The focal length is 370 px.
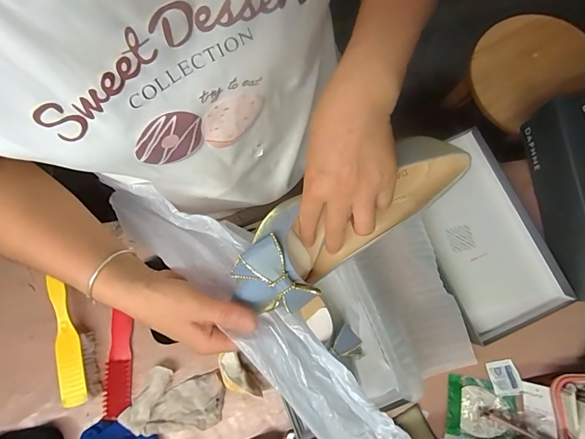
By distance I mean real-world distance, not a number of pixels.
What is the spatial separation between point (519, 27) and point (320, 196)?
2.416ft

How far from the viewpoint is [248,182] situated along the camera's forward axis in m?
0.41

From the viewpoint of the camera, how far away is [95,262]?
0.34m

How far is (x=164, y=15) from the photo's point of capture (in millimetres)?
212

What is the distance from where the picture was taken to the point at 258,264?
1.080 ft

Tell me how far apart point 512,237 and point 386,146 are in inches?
16.19

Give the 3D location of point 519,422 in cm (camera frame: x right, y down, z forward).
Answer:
(32.8, 29.4, 53.8)

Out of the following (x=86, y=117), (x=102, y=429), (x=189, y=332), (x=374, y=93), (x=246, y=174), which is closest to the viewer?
(x=86, y=117)

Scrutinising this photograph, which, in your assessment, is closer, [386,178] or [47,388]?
[386,178]

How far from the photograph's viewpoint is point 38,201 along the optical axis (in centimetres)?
34.4

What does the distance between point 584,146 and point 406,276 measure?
0.32m

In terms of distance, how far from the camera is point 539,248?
578 millimetres

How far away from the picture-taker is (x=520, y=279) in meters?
0.58

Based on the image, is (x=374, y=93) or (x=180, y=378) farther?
(x=180, y=378)

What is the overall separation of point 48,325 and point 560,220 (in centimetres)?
80.4

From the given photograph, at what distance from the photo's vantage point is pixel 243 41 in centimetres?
24.5

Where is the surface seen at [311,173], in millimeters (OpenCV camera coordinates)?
(16, -38, 310)

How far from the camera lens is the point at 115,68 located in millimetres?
221

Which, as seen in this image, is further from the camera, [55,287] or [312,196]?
[55,287]

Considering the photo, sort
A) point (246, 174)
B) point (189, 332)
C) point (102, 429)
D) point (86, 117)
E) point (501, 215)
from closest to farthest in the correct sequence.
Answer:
1. point (86, 117)
2. point (189, 332)
3. point (246, 174)
4. point (102, 429)
5. point (501, 215)

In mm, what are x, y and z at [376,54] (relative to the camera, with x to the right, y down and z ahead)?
(67, -132, 297)

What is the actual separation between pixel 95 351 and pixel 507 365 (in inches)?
24.44
